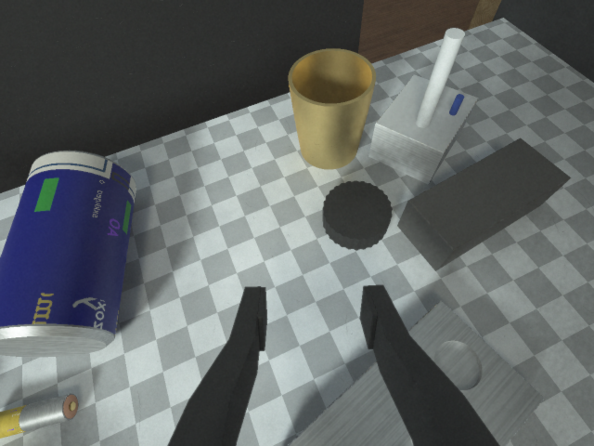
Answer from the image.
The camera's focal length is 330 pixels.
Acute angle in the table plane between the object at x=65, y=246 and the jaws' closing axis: 84 degrees
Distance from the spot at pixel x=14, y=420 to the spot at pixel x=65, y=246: 103 mm
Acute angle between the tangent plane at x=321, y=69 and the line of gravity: 3 degrees
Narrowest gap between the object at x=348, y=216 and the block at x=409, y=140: 36 mm
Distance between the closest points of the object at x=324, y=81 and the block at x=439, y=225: 66 mm
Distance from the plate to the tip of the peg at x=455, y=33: 68 mm
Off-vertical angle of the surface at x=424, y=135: 90 degrees
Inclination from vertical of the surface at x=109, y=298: 3 degrees
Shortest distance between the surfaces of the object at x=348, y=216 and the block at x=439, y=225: 7 mm
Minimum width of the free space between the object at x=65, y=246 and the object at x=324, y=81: 130 mm
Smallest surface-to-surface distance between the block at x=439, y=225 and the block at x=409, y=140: 17 mm
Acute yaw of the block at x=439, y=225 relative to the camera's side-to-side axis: 30 degrees
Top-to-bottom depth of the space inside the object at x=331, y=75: 69 mm
